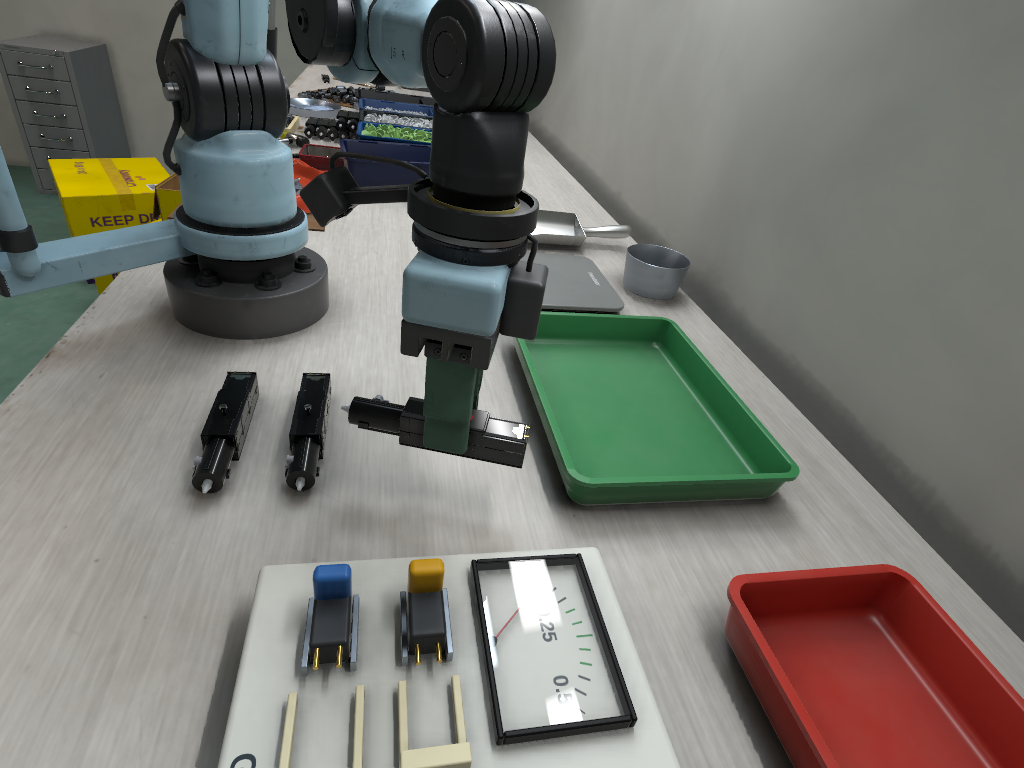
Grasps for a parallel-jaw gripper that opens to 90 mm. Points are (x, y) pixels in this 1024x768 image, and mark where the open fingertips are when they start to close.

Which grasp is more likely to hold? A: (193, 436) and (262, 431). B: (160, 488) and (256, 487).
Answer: A

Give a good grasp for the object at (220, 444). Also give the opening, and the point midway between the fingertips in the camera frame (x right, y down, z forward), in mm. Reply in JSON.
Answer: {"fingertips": [[195, 435], [259, 435]], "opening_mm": 46, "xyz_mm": [-218, 39, 432]}

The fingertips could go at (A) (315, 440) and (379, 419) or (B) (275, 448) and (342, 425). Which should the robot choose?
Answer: B

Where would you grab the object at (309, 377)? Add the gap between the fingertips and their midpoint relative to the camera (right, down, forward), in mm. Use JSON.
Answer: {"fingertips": [[279, 434], [339, 434]], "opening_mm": 45, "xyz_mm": [-160, 40, 446]}

